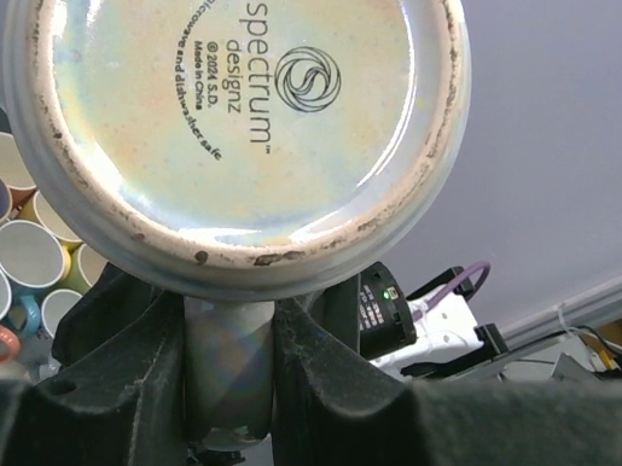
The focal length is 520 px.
spatial distance the surface at column 187, row 0 to the surface at column 381, row 4 = 0.036 metres
spatial distance the surface at column 313, row 184 to the surface at column 419, row 169 = 0.019 metres
spatial distance the surface at column 558, row 297 to the surface at column 218, row 365 = 0.798 metres
depth at the surface at column 419, row 169 = 0.095 metres
